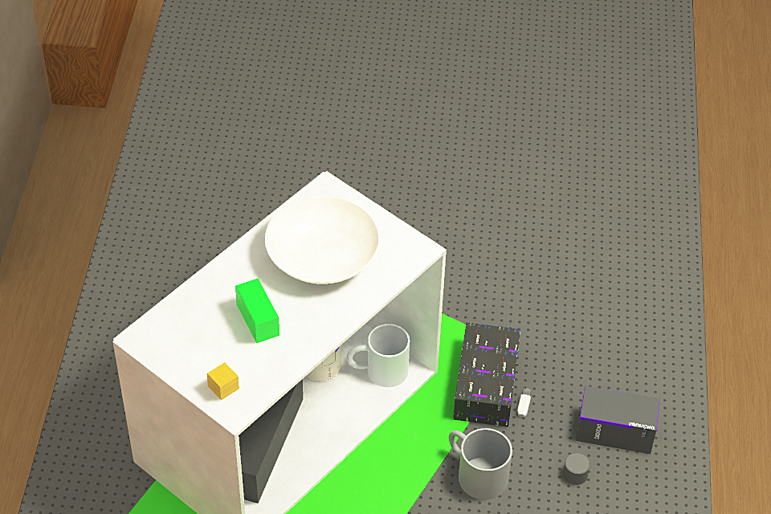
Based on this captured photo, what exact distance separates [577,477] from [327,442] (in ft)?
1.381

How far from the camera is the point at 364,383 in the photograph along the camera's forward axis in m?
2.855

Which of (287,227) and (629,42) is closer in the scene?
(287,227)

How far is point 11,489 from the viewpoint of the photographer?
12.238ft

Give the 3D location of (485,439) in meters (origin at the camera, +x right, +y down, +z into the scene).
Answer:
(0.165, 0.302, 2.726)

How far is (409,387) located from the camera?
285.1cm

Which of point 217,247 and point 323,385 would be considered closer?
point 323,385

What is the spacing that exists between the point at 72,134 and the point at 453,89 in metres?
1.489

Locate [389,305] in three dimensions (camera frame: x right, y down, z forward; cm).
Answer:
(0.8, 8.4, 284.5)

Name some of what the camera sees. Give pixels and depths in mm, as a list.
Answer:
- cylinder (576,468): 2718 mm
- box (487,374): 2805 mm

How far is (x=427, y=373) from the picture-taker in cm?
287.1

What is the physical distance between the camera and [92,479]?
272.8 centimetres

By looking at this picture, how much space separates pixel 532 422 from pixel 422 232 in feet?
1.540

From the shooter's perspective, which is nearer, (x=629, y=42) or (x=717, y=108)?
(x=629, y=42)

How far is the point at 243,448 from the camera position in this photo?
2.663 m

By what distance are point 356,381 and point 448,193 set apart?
487 millimetres

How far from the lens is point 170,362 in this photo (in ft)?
8.131

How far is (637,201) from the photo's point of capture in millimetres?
3162
